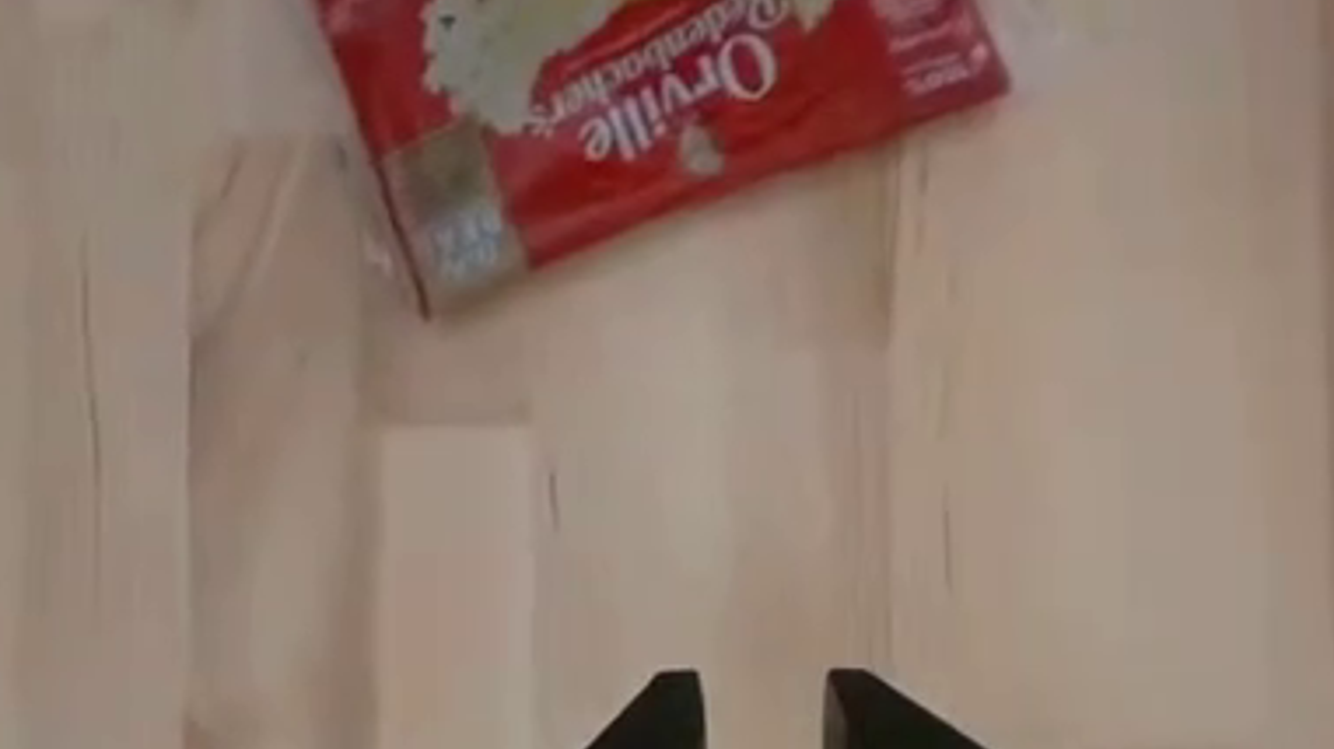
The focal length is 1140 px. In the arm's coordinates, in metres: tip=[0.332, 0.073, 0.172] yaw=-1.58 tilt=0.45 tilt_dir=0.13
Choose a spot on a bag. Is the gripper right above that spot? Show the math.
Bag: pixel (603, 57)
Where the gripper would land: (756, 652)
Offset right in the picture ≈ -0.039 m
Offset up in the picture ≈ 0.152 m
Picture right, in the arm's axes = (cos(yaw), sin(yaw)) = (cos(-1.58), sin(-1.58)) = (-0.009, -1.000)
Picture up, in the arm's axes = (-sin(yaw), cos(yaw)) = (1.000, -0.009)
Move = offset right × picture right + offset up × picture up = -0.039 × (-0.009, -1.000) + 0.152 × (1.000, -0.009) = (0.152, 0.038) m
Goal = tip + move = (0.332, 0.073) + (0.152, 0.038) = (0.484, 0.111) m
Distance to move = √(0.152² + 0.038²) = 0.157 m
Lined up (within 0.02 m)? 0.157 ≥ 0.02, so no
